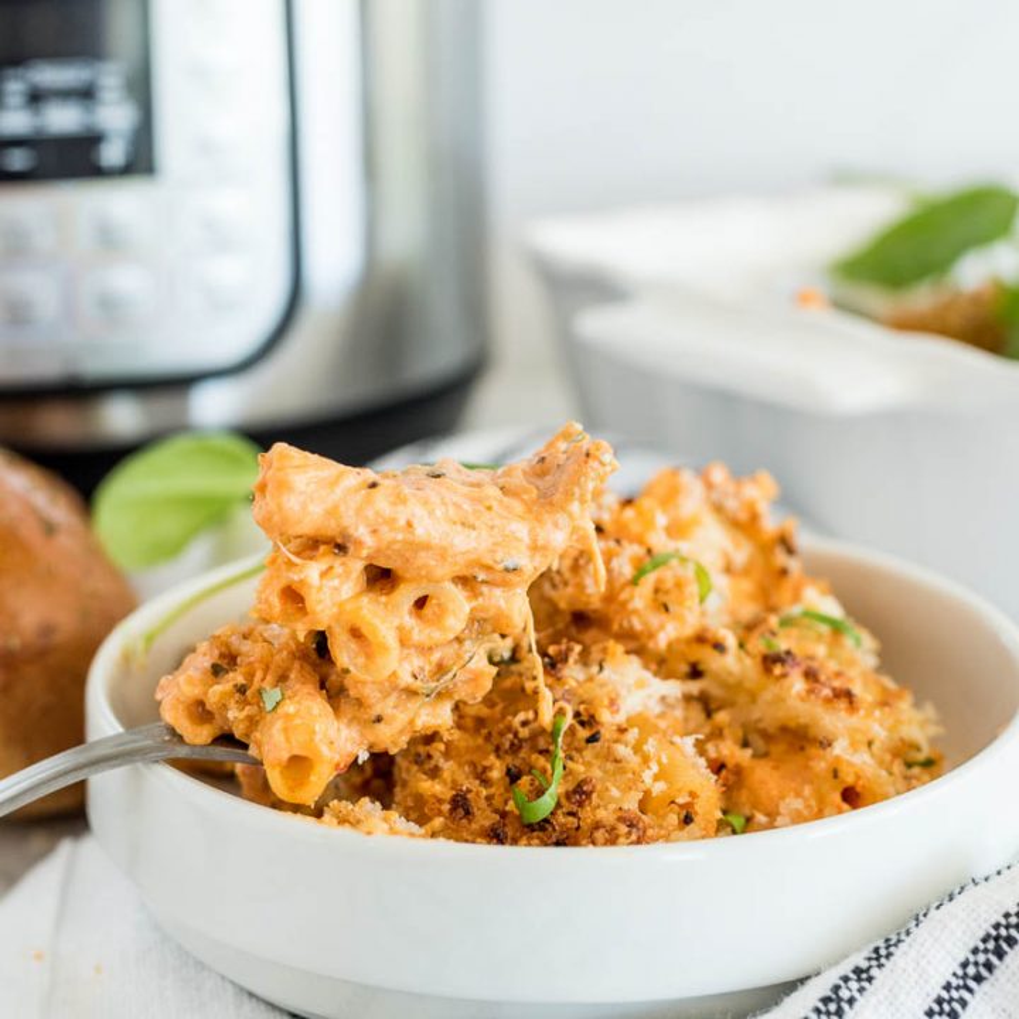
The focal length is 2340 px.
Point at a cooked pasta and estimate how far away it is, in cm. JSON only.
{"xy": [600, 692], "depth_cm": 43.8}
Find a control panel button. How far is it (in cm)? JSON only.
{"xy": [119, 295], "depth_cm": 66.7}
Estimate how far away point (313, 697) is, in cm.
41.0
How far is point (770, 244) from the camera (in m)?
0.80
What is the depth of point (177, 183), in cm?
66.1
